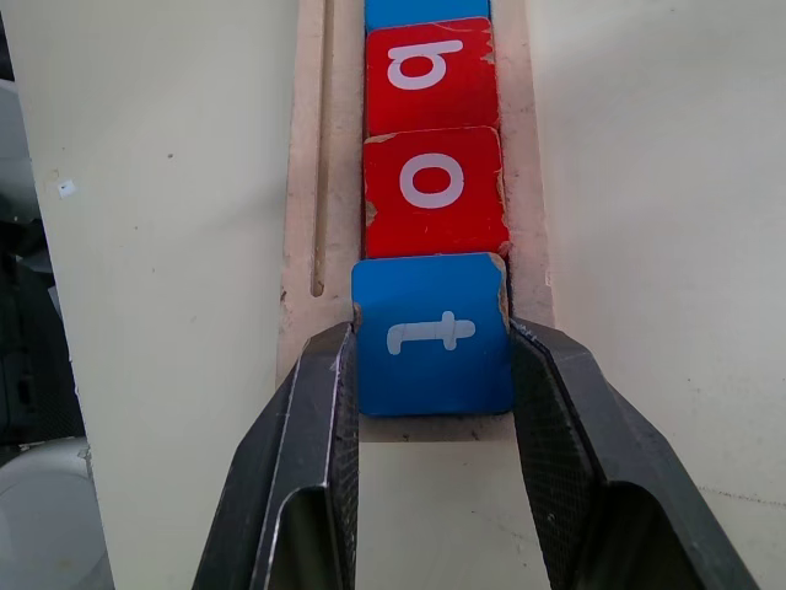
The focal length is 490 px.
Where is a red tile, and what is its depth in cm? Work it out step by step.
Pixel: (430, 73)
Opposite edges: (367, 81), (494, 72)
Apparent size = √((494 − 367)² + (81 − 72)²) = 127 px
Real size ≈ 3.2 cm
Depth = focal length × real size / apparent size = 490 × 3.2 / 127 = 12.3 cm
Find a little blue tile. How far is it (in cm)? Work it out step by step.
Pixel: (430, 318)
Opposite edges: (427, 257), (436, 413)
Apparent size = √((436 − 427)² + (413 − 257)²) = 156 px
Real size ≈ 3.2 cm
Depth = focal length × real size / apparent size = 490 × 3.2 / 156 = 10.1 cm
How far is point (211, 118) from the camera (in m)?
0.133
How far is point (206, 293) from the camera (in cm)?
12.2
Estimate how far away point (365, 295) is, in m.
0.099
